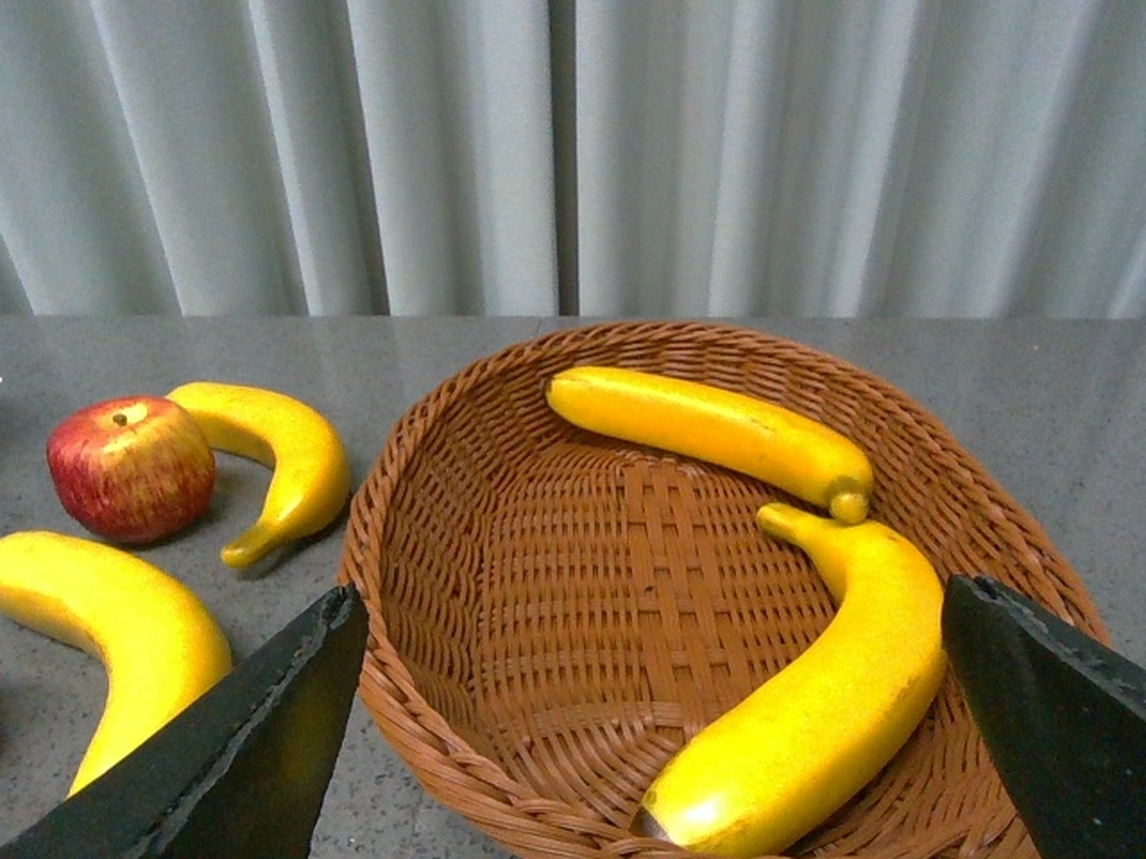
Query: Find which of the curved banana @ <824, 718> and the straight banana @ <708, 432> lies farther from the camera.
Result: Comparing the straight banana @ <708, 432> and the curved banana @ <824, 718>, the more distant object is the straight banana.
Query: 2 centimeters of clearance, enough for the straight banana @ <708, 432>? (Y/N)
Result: N
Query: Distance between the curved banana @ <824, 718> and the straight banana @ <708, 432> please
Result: The actual distance between the curved banana @ <824, 718> and the straight banana @ <708, 432> is close to 18.5 centimeters.
